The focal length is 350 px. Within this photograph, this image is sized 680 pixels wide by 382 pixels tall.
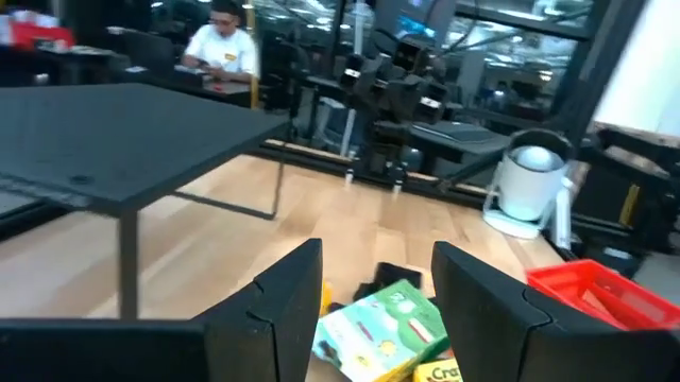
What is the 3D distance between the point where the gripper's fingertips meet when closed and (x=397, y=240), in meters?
0.37

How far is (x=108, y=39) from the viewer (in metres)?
2.10

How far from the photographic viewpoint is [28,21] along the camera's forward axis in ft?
6.12

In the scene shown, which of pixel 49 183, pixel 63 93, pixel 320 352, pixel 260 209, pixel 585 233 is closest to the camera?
pixel 49 183

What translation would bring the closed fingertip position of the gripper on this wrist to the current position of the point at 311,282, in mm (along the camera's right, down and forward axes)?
(-18, 2, -25)

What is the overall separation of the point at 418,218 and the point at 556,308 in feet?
1.61

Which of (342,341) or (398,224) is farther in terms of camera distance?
(398,224)

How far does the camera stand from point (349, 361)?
0.823ft

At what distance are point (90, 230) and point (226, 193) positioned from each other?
0.18 metres

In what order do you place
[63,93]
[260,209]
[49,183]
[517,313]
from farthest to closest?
[260,209] → [63,93] → [49,183] → [517,313]

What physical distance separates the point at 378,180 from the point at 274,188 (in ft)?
0.68

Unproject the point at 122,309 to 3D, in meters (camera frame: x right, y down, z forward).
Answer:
(-0.125, 0.064, 0.192)

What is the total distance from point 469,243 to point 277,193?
0.978ft

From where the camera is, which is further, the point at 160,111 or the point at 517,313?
the point at 160,111

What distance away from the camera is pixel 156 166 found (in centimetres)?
20.9

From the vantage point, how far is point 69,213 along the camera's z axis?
40.5cm

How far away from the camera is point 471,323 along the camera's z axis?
79mm

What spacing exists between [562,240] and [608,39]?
34.0cm

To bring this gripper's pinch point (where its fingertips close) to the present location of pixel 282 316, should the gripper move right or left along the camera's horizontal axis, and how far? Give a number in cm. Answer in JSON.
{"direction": "left", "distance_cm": 2.1}

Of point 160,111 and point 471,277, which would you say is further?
point 160,111

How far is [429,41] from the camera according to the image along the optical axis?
1.871 feet

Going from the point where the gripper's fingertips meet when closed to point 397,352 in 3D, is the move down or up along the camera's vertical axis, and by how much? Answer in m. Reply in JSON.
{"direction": "down", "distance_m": 0.103}

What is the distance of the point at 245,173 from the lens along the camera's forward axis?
593 millimetres

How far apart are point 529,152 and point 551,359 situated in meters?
0.62

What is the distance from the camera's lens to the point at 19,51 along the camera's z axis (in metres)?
1.85

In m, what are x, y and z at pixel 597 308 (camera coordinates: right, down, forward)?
(0.305, 0.135, 0.407)

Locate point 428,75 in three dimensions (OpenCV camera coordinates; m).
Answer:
(0.139, -0.194, 0.556)
